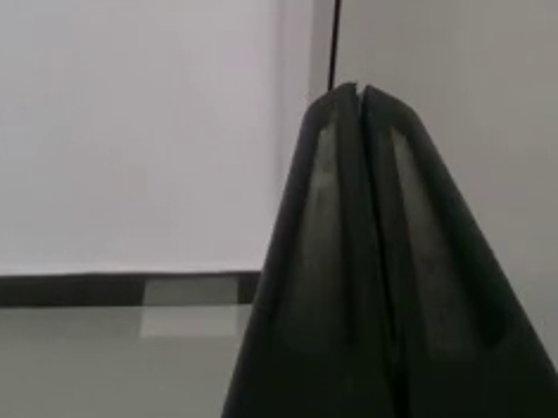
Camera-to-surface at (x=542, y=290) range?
Approx. 47.9 centimeters
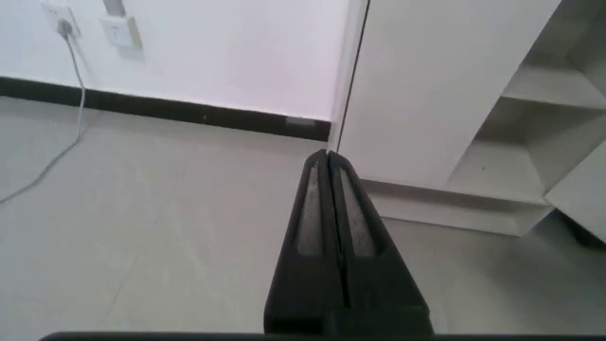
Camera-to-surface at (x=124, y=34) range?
Approx. 70.2 centimeters
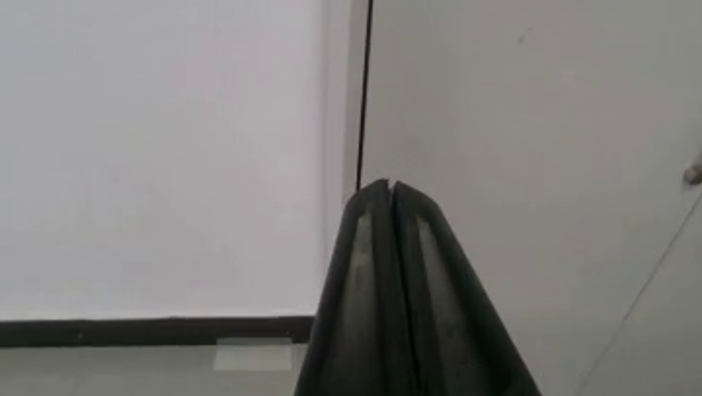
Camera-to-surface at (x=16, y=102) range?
Approx. 63.4 centimeters
